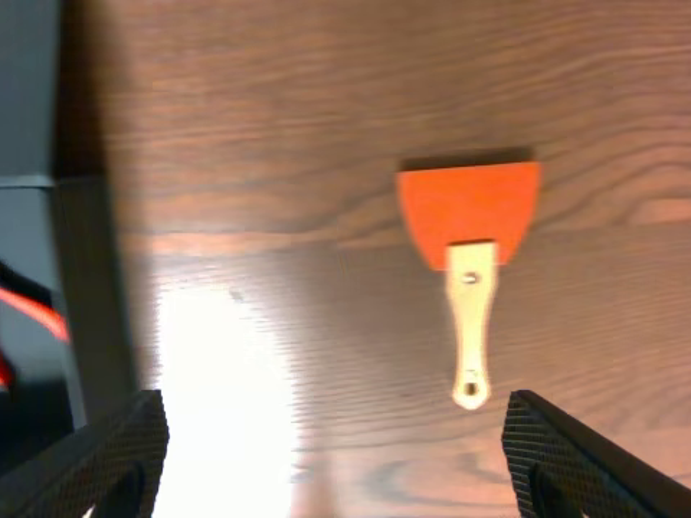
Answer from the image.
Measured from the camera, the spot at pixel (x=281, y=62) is 11.7 in away.
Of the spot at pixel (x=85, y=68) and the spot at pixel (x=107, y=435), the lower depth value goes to the spot at pixel (x=107, y=435).
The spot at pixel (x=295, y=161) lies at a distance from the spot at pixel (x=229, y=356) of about 5.8 in.
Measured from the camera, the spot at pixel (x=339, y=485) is 14.8 in away.
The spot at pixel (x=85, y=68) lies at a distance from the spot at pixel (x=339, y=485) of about 13.9 in.
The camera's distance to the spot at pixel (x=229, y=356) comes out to 13.4 in.
